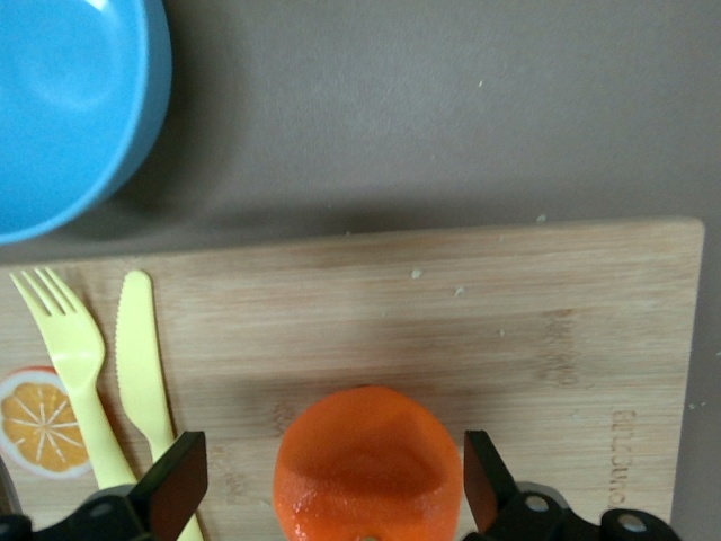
Please report the distance between the lens and the spot at pixel (675, 74). Measure in cm. Number only.
16.9
What depth would a depth sensor at the camera report for the spot at pixel (400, 30)? Measure in cm. Number only.
17.0
How much distance separates the camera from the spot at pixel (665, 324)? Measure in cm. Number only.
18.3
Estimate the distance from the camera to the spot at pixel (133, 284). Measure in cm. Number only.
18.6
What distance separates the spot at pixel (665, 324) from the spot at pixel (133, 284)? Measure in cm. Number only.
22.7
depth of the spot at pixel (306, 136)
Measure in cm. Number only.
18.1
